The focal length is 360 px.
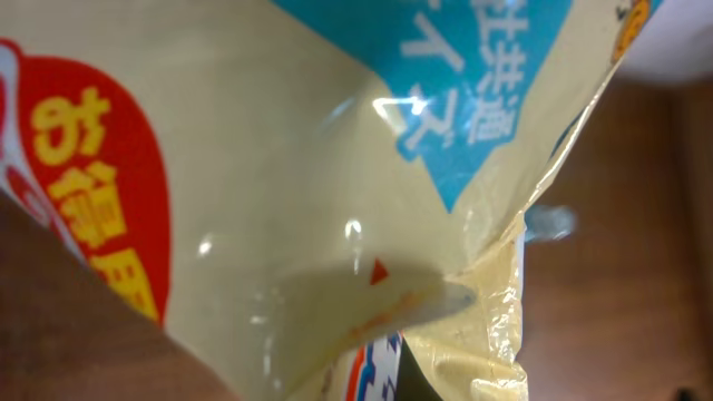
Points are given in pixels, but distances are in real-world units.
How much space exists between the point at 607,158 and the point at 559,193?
0.195 meters

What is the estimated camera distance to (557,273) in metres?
0.650

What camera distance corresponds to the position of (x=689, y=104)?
2.733 ft

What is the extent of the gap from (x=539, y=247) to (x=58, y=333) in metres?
0.680

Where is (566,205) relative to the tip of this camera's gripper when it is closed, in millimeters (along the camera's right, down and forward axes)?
(404, -25, 598)

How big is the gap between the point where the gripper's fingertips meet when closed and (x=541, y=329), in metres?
0.633

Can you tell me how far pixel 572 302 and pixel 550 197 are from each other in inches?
7.65

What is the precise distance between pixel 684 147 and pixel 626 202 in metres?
0.234

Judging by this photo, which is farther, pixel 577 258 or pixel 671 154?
pixel 671 154

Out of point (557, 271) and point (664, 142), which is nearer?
point (557, 271)

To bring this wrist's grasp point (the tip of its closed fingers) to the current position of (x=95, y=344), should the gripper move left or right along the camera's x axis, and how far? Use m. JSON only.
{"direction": "left", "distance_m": 0.257}

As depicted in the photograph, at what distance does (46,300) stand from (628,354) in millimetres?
925

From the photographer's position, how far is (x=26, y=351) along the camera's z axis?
33.0 cm

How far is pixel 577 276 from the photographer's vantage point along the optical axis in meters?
0.673

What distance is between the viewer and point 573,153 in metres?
0.728

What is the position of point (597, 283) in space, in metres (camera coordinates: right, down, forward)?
(0.465, 0.159, 0.693)

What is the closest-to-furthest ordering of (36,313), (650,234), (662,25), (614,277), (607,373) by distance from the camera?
(36,313) → (662,25) → (607,373) → (614,277) → (650,234)

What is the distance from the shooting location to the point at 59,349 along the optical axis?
0.340 meters

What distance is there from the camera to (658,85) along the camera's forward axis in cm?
77.6

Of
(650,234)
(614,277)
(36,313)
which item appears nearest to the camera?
(36,313)

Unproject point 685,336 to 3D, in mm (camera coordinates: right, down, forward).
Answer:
(727, 301, 793)

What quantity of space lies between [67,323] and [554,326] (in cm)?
68.9

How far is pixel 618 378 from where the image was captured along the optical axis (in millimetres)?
675

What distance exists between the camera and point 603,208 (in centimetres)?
74.2

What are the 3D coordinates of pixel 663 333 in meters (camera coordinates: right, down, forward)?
(0.650, 0.282, 0.760)

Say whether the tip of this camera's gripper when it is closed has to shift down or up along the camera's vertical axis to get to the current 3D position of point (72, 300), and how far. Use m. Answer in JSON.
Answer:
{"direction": "down", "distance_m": 0.063}

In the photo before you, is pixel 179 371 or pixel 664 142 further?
pixel 664 142
